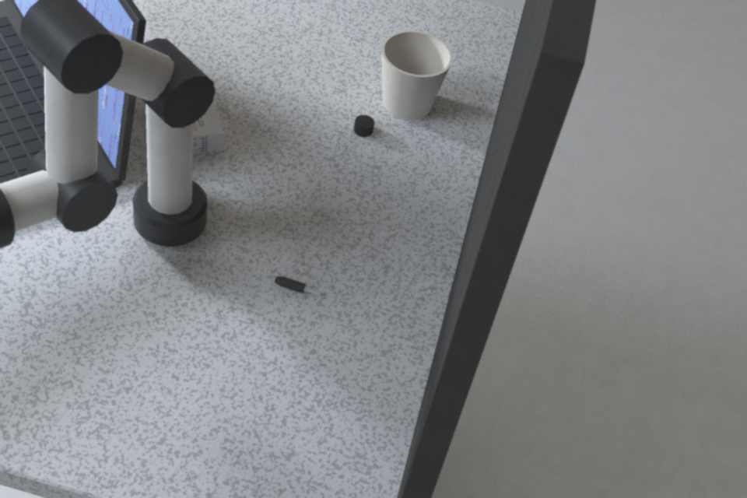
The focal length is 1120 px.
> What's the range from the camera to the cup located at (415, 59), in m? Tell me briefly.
1.31 metres or so.
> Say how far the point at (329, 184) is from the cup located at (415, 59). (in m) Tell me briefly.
Around 0.20 metres.
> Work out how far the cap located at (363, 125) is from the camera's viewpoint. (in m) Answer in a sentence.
I'd say 1.26 metres.
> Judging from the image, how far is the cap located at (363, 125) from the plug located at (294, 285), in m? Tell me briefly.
Straight line: 0.25 metres.
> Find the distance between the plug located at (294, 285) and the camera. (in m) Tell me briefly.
1.10 metres.
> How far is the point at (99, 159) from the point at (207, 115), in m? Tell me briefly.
Best guess: 0.13 metres.
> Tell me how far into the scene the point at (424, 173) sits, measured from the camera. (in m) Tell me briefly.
Close to 1.24 metres.
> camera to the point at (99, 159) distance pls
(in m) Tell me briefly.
Estimated at 1.18 metres.
